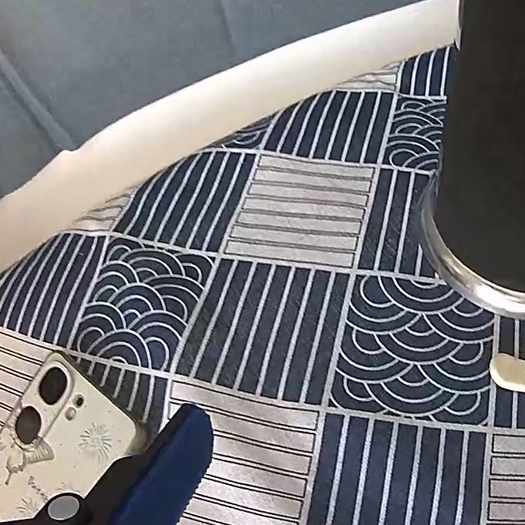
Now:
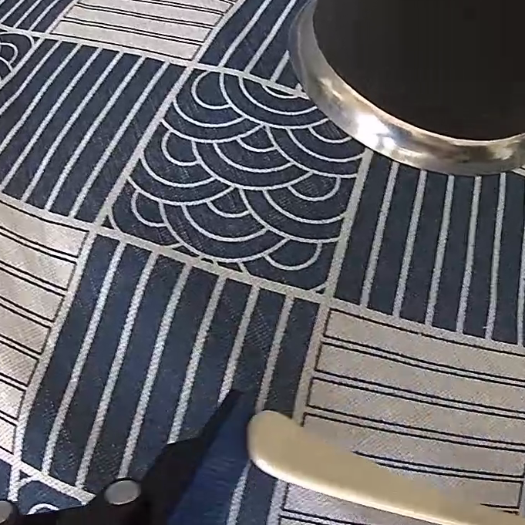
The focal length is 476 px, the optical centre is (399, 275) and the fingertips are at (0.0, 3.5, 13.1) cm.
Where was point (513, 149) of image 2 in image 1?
out of view
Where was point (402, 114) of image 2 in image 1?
[516, 287]
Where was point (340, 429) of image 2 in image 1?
[511, 508]
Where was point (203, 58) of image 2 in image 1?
[360, 264]
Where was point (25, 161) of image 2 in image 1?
[248, 364]
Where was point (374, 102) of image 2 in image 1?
[494, 282]
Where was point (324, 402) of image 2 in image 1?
[500, 493]
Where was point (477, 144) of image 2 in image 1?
out of view
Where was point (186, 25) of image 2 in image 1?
[335, 235]
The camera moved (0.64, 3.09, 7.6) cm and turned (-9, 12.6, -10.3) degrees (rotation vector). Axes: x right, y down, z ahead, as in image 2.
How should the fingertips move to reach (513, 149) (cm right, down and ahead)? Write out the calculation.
Same point in image 1: out of view, so can't triangulate
Depth by eye ~ 17.7 cm
Right of the camera ~ 4.4 cm
Down from the camera ~ -4.9 cm
Offset = (right, down, depth) - fingertips = (4.4, -4.9, 17.7) - (0.0, 3.5, 13.1) = (4.4, -8.4, 4.6) cm
Between the fingers? no
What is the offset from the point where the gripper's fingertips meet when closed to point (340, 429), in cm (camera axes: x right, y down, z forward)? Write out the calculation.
Same point in image 1: (511, 508)
Lens distortion: too large to triangulate
Depth by eye ~ 12.7 cm
Right of the camera ~ -1.7 cm
Down from the camera ~ 4.3 cm
Offset = (right, down, depth) - fingertips = (-1.7, 4.3, 12.7) - (0.0, 3.5, 13.1) = (-1.7, 0.8, -0.4) cm
Between the fingers? yes
